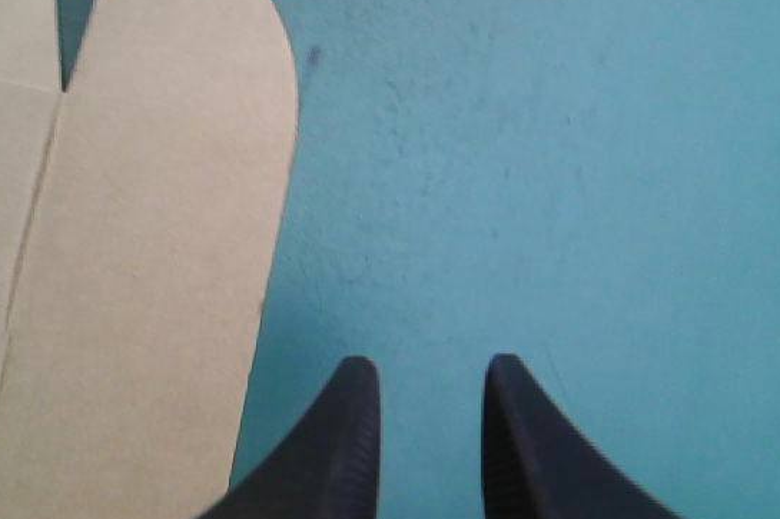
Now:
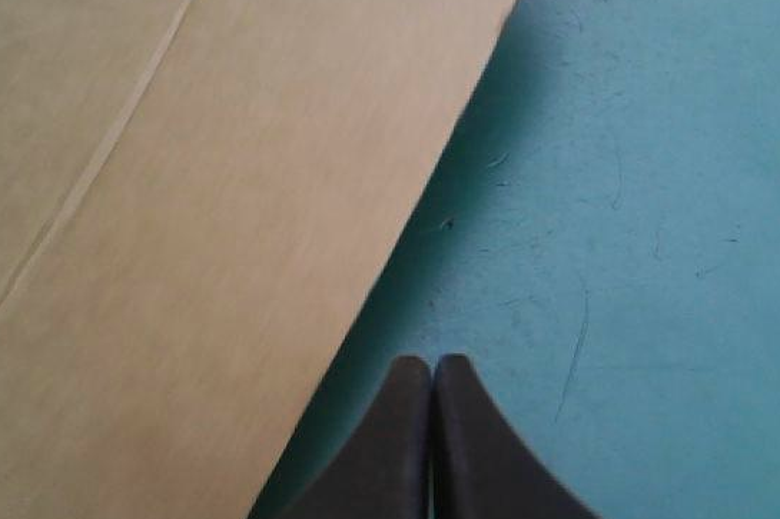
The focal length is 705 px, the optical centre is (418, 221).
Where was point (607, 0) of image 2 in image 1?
[350, 292]
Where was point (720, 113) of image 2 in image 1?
[416, 420]
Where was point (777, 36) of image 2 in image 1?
[483, 348]
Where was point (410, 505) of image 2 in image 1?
on the gripper
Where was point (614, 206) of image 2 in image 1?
hidden
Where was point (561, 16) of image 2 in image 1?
[306, 305]
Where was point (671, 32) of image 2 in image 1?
[397, 333]
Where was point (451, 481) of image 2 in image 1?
on the gripper
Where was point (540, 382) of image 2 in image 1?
out of view
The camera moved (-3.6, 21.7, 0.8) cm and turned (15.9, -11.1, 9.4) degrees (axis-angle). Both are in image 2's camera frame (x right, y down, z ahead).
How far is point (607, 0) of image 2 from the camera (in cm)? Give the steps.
Match in image 1: (350, 292)
Lens distortion: small
Without the rotation = (350, 292) rotated by (-15.9, 11.1, -9.4) degrees = (518, 500)
Parallax in y = 500 − 0 = 500 px
Pixels from centre = 500 − 221 = 279 px
Depth = (focal length × move down − pixels from centre × move ahead) / parallax = (705 × 21.7 − 279 × 0.8) / 500 = (15298.5 − 223.2) / 500 = 15075.3 / 500 = 30.2 cm
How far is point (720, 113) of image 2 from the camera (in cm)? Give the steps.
Match in image 1: (416, 420)
Lens distortion: small
Without the rotation = (416, 420) rotated by (-15.9, 11.1, -9.4) degrees = (620, 649)
Parallax in y = 649 − 113 = 536 px
Pixels from centre = 649 − 221 = 428 px
Depth = (focal length × move down − pixels from centre × move ahead) / parallax = (705 × 21.7 − 428 × 0.8) / 536 = (15298.5 − 342.4) / 536 = 14956.1 / 536 = 27.9 cm
